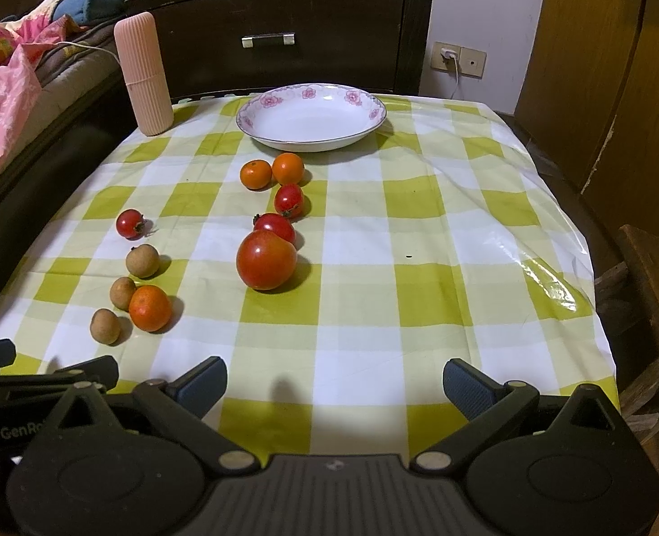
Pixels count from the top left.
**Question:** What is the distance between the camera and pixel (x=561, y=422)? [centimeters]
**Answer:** 5.8 cm from the camera.

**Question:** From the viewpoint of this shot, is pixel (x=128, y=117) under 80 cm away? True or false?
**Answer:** true

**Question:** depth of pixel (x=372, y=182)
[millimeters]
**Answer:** It's roughly 338 mm from the lens.

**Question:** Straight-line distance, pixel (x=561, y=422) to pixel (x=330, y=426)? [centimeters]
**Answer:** 14.7 cm or so.

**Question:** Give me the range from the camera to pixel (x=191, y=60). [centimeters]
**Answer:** Somewhere near 50.2 cm.

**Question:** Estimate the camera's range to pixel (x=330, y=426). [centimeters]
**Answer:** Close to 18.2 cm.

